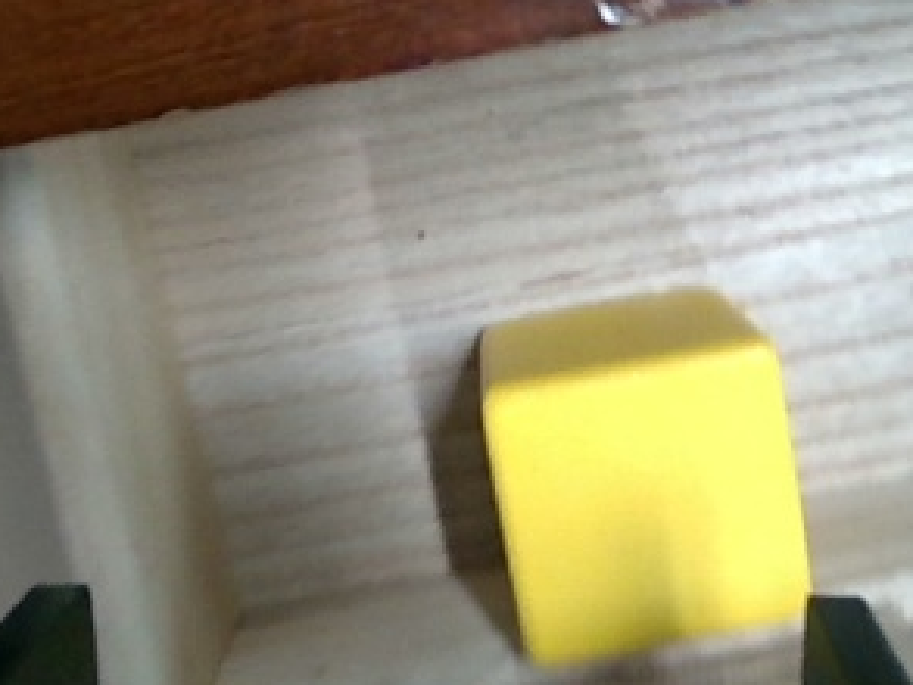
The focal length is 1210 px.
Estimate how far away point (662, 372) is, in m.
0.199
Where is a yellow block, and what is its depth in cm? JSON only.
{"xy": [634, 412], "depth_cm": 19.9}
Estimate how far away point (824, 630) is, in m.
0.136
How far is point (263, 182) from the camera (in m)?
0.240
